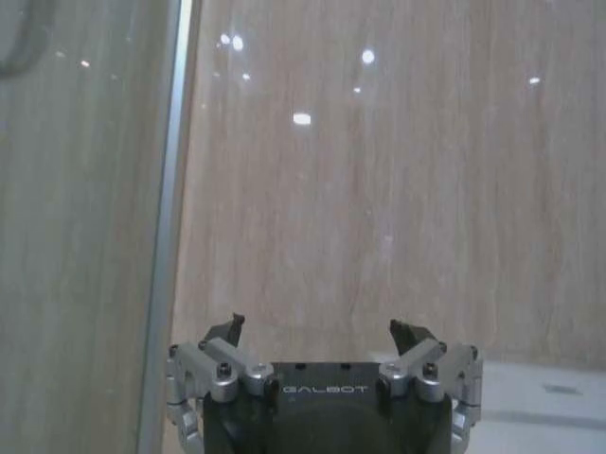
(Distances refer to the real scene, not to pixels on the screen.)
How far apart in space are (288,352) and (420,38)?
571 millimetres

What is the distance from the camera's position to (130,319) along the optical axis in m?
0.545

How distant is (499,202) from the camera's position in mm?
613

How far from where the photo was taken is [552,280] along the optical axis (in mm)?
594

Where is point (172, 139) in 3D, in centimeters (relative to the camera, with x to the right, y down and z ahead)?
(-26.0, -13.8, 60.5)

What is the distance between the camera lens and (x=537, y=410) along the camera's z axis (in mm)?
372

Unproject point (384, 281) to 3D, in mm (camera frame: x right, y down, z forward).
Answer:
(152, 70, 588)

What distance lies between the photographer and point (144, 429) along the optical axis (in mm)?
563

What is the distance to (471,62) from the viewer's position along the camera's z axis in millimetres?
658

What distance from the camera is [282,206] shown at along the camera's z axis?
610 mm

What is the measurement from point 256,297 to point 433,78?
50.3 centimetres

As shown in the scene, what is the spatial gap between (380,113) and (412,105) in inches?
2.75

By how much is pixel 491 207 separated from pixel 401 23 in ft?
1.162

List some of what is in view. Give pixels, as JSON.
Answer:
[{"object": "glass shower screen", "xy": [84, 227]}]

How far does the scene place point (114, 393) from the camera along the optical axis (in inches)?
21.11
